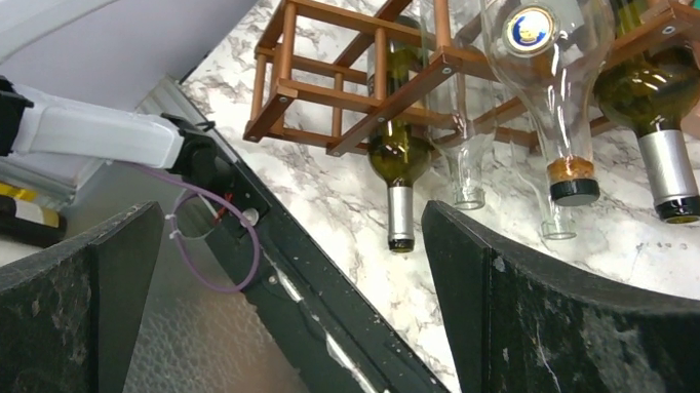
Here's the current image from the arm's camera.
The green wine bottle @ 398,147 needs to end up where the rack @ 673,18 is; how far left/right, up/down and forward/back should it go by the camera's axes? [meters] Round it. 0.15 right / 0.09 up / 0.20 back
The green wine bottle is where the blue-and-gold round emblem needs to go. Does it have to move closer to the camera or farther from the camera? farther
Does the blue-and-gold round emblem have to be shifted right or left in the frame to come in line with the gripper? left
